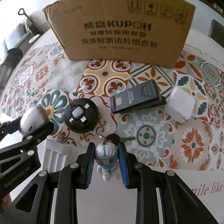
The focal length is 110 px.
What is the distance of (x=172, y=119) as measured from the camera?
153 millimetres

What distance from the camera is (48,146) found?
0.474 ft

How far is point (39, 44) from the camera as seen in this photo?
312mm

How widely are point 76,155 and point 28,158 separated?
93mm

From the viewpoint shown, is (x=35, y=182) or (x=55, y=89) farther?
(x=55, y=89)

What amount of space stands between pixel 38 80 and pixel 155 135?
0.945ft

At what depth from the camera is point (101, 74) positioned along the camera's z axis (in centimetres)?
19.6

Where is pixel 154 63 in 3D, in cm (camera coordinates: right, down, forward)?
(8.5, -9.7, 18.3)

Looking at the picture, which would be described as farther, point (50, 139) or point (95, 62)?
point (95, 62)

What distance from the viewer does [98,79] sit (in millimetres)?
193

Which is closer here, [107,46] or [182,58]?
[107,46]

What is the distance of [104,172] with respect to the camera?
0.336ft

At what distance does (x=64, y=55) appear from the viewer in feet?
0.784

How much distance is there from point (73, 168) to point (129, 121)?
0.365 ft

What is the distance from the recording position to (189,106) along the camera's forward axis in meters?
0.128

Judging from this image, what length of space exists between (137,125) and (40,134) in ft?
0.447

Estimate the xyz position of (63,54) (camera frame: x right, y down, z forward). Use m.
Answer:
(-0.132, -0.163, 0.242)
